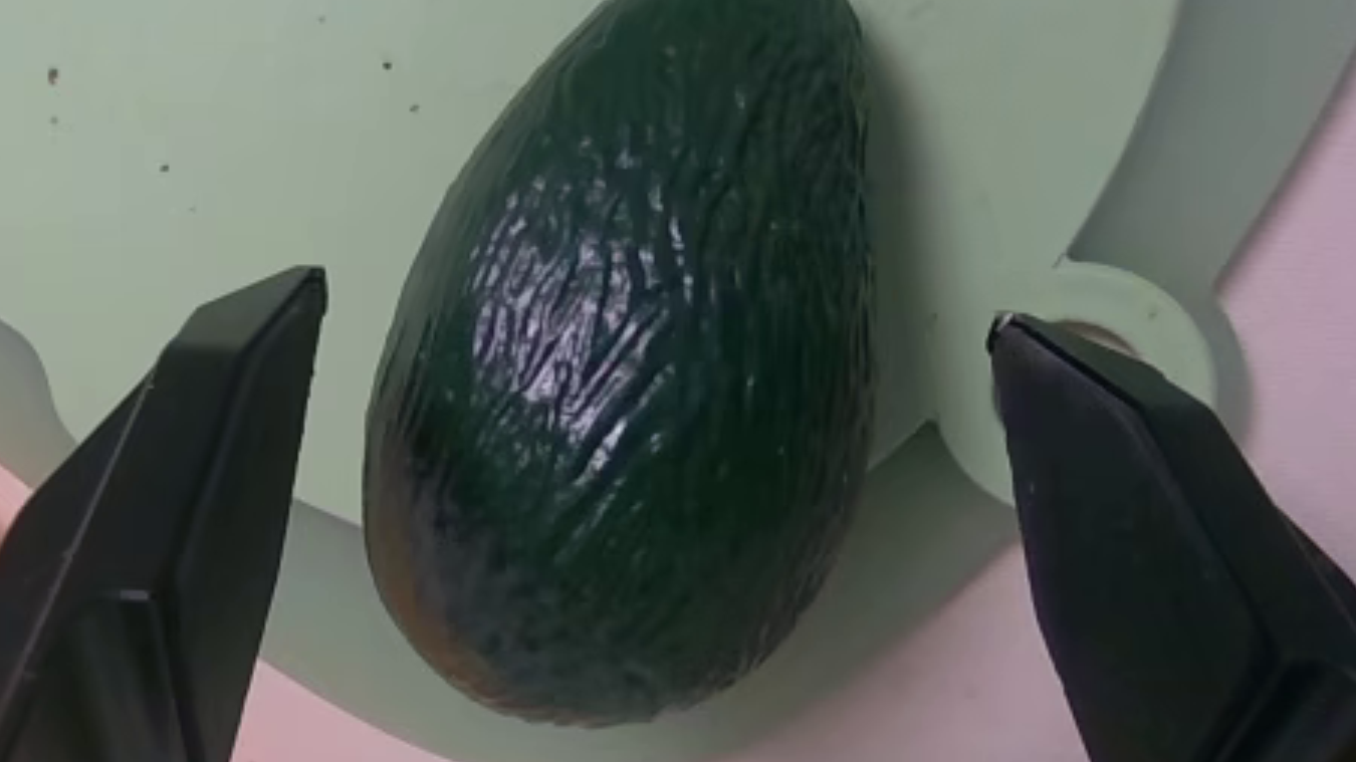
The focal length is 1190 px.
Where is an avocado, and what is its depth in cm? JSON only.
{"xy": [628, 329], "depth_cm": 12.2}
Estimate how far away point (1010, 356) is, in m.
0.12
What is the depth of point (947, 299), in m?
0.16
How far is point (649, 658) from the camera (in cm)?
12.9
